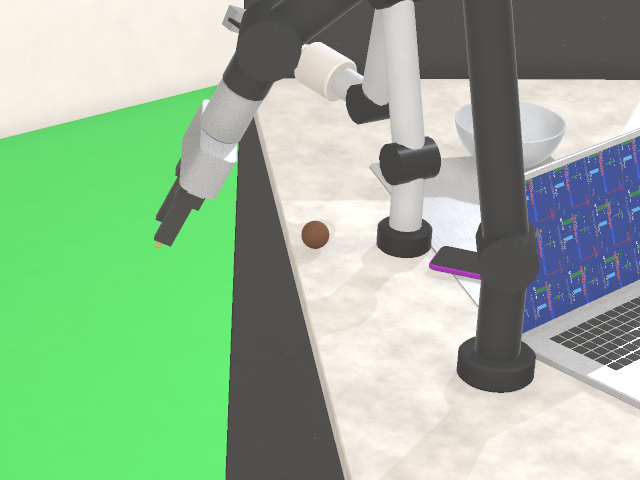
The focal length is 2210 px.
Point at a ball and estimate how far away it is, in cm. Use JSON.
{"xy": [315, 234], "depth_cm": 311.1}
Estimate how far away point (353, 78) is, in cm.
328.5
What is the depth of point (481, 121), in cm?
265.3
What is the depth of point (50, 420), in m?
4.397
